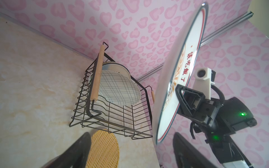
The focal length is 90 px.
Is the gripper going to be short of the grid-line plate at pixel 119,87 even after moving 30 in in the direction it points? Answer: no
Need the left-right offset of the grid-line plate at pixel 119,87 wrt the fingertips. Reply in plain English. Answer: To line the gripper up with the grid-line plate at pixel 119,87, it needs to move 4.7 cm to the left.
